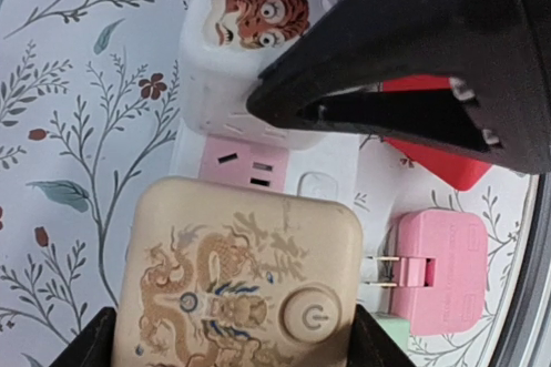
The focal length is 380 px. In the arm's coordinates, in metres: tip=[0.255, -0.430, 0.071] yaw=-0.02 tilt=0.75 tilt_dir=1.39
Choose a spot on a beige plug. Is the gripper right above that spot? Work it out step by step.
Beige plug: at (238, 301)
Spot straight below the gripper: (230, 329)
Gap right in the image ~ -0.001 m
Gap up in the image ~ 0.011 m
Image right, in the arm's axes = (cos(yaw), sin(yaw)) = (cos(-0.02), sin(-0.02)) = (1.000, -0.020)
Image up, in the arm's axes = (-sin(yaw), cos(yaw)) = (0.020, 1.000)
Move = gap right * image right + gap up * image up = -0.001 * (1.000, -0.020) + 0.011 * (0.020, 1.000) = (-0.001, 0.011) m
New position = tip + move = (0.255, -0.430) + (-0.001, 0.011) = (0.254, -0.419) m
Length of the move = sqrt((-0.001)**2 + 0.011**2) = 0.011 m
Lined up (within 0.02 m)? 0.011 < 0.02, so yes
